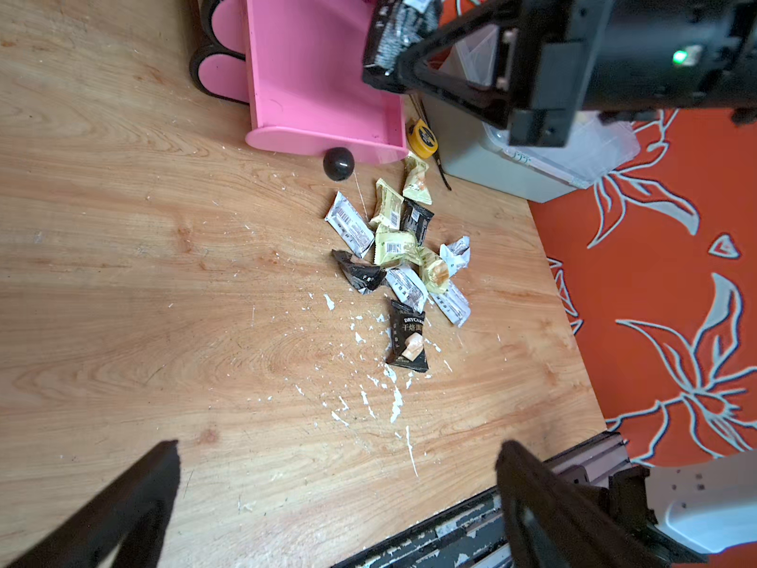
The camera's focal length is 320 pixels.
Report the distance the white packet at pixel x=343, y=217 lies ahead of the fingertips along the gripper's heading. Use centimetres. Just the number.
33
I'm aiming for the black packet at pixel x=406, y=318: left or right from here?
right
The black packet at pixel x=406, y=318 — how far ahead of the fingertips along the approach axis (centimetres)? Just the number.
27
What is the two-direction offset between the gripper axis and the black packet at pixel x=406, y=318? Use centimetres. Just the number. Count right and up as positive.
(9, -13)
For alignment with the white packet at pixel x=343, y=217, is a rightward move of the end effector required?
Yes
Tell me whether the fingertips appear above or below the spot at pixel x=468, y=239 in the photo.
Below
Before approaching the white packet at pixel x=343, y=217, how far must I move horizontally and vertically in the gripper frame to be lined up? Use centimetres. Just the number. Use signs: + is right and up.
(1, -3)
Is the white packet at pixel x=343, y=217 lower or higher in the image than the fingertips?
Higher
